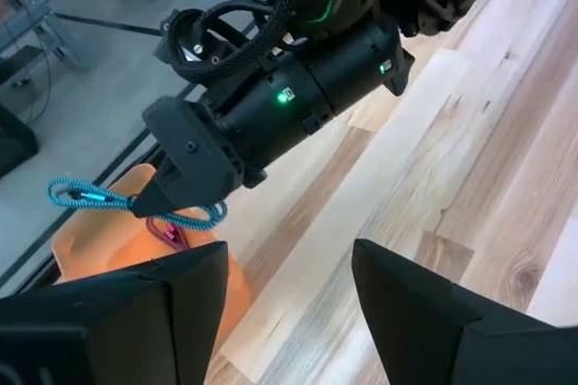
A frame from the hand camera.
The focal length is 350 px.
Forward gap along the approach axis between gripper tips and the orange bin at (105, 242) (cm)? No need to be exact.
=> Estimated 26 cm.
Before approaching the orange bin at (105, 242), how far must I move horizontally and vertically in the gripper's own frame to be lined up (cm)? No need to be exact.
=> Move the gripper 19 cm left and 13 cm down.
